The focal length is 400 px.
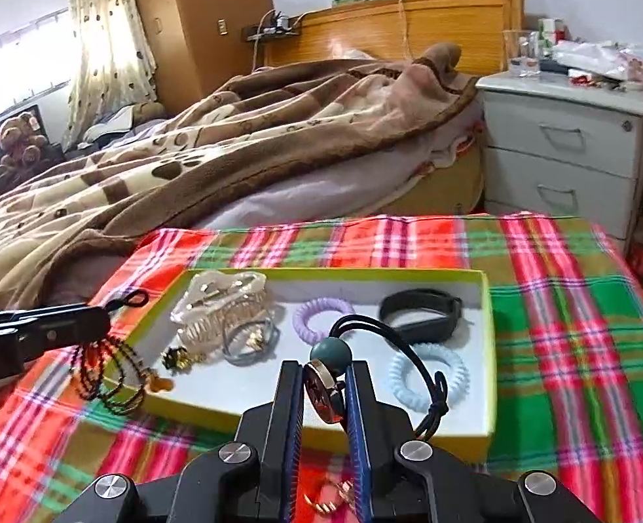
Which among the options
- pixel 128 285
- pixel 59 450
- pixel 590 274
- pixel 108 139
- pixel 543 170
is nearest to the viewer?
pixel 59 450

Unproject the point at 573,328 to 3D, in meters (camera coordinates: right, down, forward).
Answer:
(0.194, 0.050, 0.264)

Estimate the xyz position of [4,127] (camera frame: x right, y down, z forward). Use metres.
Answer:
(-1.852, -0.803, 1.730)

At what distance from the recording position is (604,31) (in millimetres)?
848

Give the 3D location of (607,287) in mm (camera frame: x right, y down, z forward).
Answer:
(249, 21, 288)

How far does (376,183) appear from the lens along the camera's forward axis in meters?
0.753

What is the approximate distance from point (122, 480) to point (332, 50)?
73.50 inches

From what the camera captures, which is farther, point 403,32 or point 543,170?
point 403,32

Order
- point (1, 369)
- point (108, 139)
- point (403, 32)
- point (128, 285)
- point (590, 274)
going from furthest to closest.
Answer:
1. point (108, 139)
2. point (403, 32)
3. point (128, 285)
4. point (590, 274)
5. point (1, 369)

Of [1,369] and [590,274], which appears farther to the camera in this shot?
[590,274]

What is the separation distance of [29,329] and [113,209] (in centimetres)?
64.6

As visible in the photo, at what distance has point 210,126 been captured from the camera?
112.4 cm

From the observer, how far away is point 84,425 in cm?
26.3

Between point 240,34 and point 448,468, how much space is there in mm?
2272

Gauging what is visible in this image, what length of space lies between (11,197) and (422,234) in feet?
5.315

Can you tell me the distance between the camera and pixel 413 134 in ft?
2.453

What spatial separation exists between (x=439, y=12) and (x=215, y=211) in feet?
3.602

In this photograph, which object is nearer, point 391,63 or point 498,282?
point 498,282

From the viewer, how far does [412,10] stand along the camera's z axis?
1246 millimetres

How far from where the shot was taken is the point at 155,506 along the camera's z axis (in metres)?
0.061

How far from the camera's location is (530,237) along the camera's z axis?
1.230 feet

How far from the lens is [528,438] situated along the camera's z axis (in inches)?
7.98

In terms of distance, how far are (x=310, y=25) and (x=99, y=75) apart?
143.6 cm
